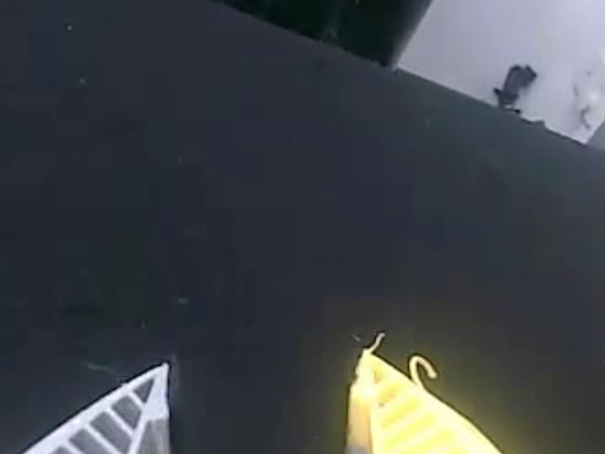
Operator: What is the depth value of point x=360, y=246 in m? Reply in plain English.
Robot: The camera is 0.359m from point x=360, y=246.
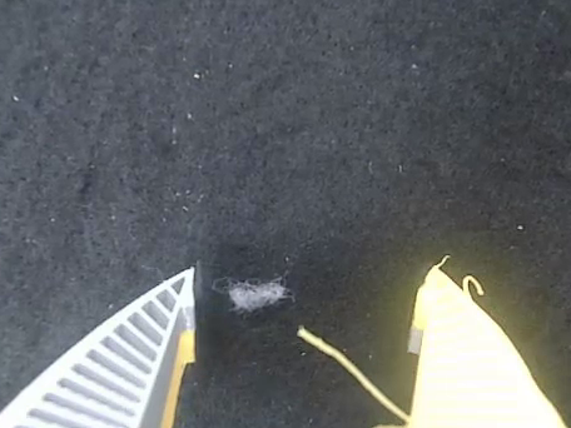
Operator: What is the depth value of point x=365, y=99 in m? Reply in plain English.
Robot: The camera is 0.136m from point x=365, y=99.
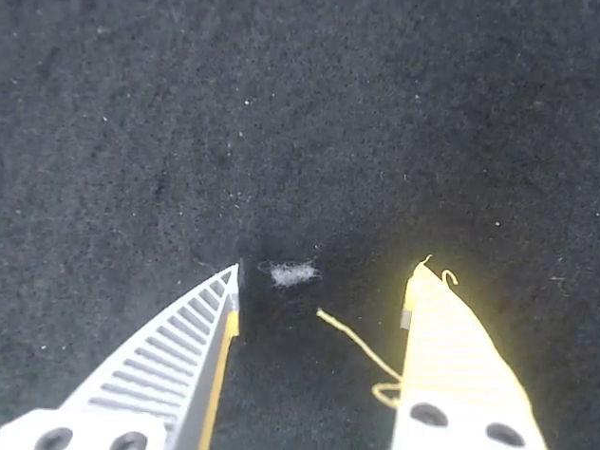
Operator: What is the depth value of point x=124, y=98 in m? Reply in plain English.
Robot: The camera is 0.122m from point x=124, y=98.
